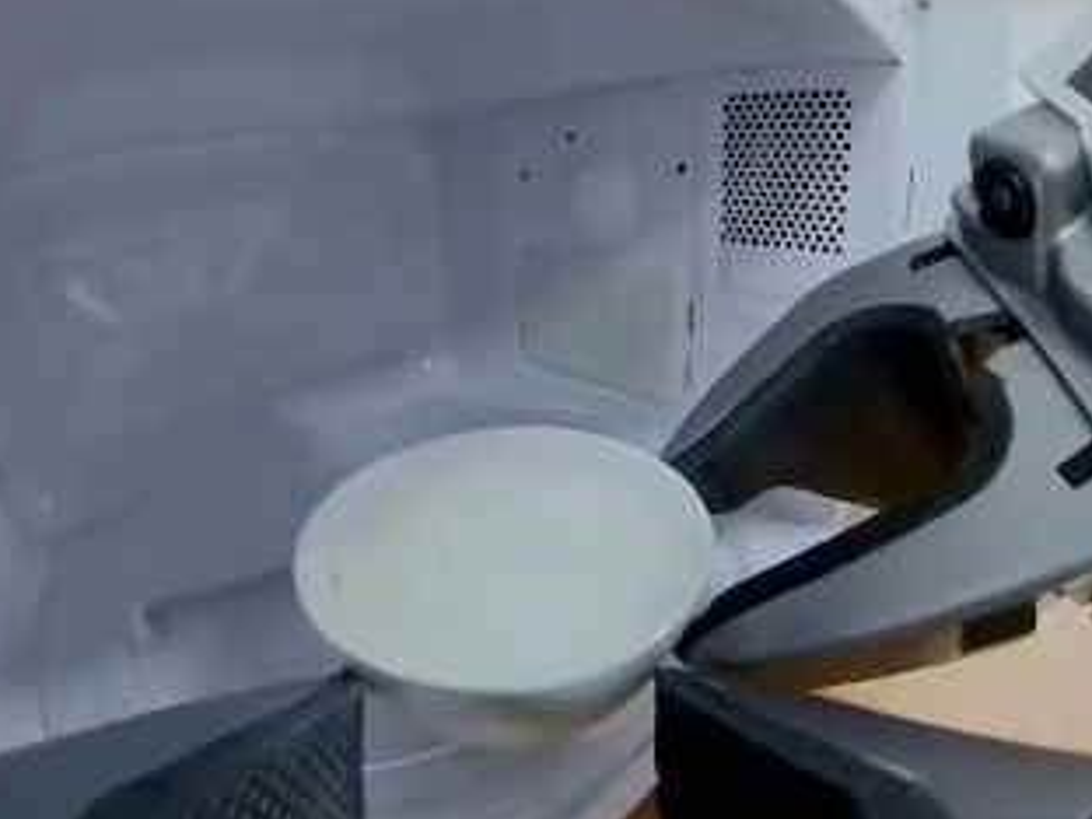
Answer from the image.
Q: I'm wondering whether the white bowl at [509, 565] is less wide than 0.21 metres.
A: yes
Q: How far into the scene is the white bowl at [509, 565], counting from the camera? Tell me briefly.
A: Looks like 0.111 metres.
